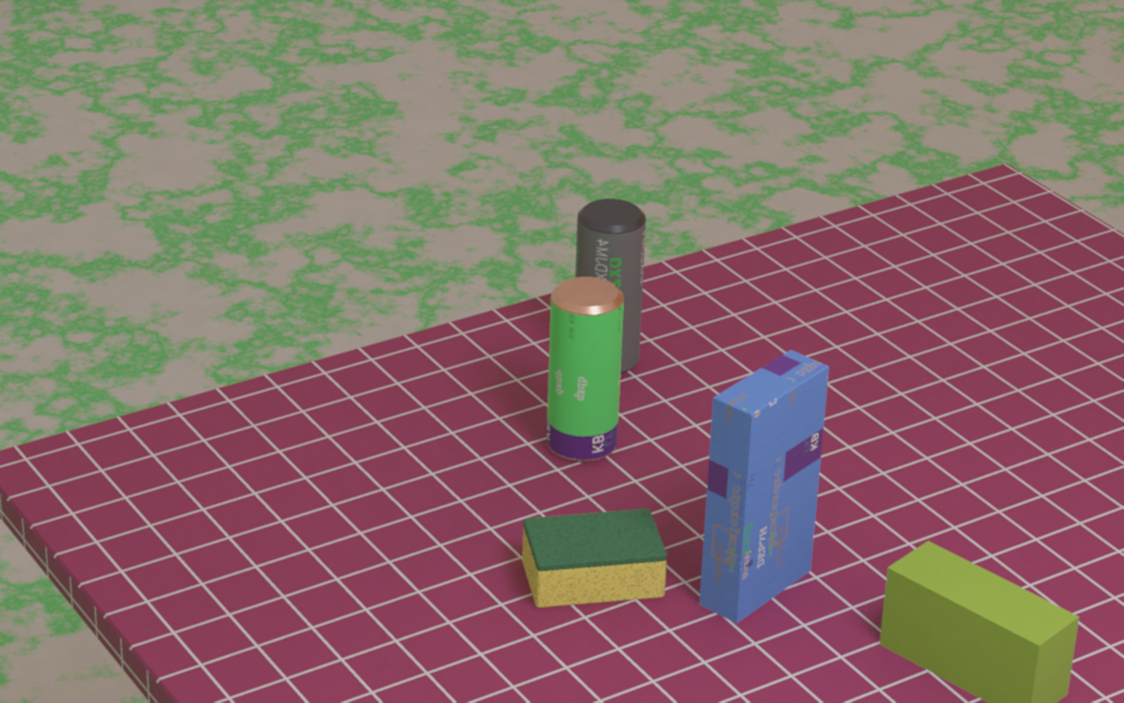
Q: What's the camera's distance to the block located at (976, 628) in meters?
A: roughly 1.84 meters
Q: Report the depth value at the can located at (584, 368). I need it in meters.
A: roughly 2.06 meters
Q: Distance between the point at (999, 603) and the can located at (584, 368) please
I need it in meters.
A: roughly 0.37 meters
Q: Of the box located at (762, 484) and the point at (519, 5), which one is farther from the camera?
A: the point at (519, 5)
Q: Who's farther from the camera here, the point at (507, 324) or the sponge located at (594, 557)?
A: the point at (507, 324)
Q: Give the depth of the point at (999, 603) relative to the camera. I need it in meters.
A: roughly 1.85 meters
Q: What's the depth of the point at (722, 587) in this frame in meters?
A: roughly 1.92 meters
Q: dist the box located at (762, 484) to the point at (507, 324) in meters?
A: roughly 0.44 meters
